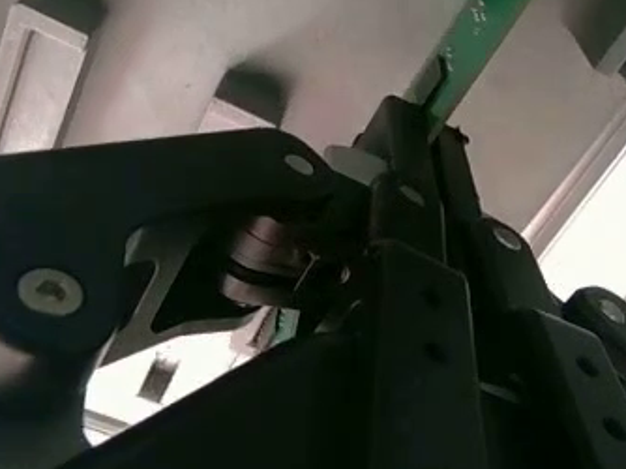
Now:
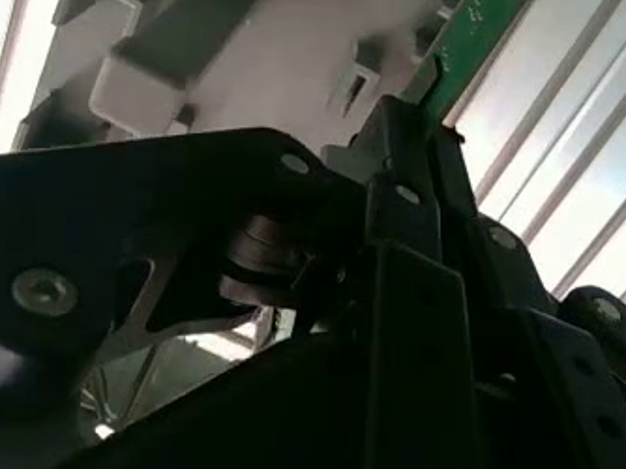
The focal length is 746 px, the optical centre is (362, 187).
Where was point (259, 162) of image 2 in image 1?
on the gripper
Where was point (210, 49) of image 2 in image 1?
out of view
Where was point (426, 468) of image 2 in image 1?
on the gripper
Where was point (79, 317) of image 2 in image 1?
on the gripper
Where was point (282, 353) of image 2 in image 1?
on the gripper
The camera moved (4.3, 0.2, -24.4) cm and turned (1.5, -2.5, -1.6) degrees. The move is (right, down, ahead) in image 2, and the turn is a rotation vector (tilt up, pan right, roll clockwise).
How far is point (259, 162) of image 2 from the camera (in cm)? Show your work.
In image 1: it moves with the camera, so can't triangulate
Depth by eye ≈ 11.2 cm
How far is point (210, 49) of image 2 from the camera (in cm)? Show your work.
In image 1: out of view, so can't triangulate
Depth by eye ≈ 31.2 cm
